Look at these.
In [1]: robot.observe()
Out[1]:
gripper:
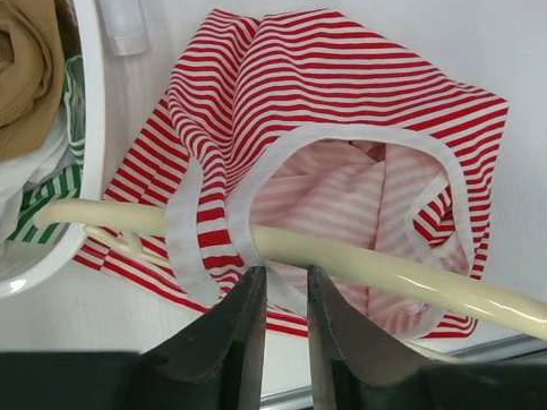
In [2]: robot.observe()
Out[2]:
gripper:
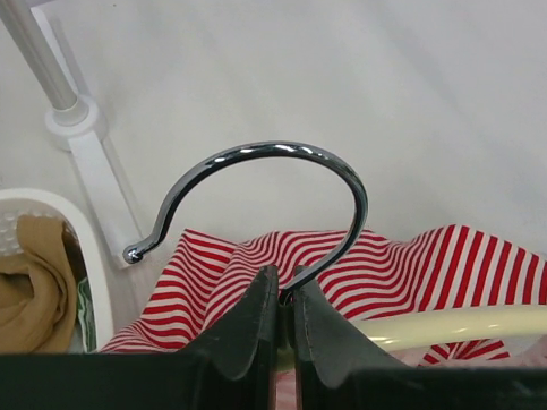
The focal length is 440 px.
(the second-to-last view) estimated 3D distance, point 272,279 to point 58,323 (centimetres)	25
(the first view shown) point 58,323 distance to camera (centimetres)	34
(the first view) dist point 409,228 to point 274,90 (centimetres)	13
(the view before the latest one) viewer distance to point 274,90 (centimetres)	30
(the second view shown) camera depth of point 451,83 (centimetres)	50
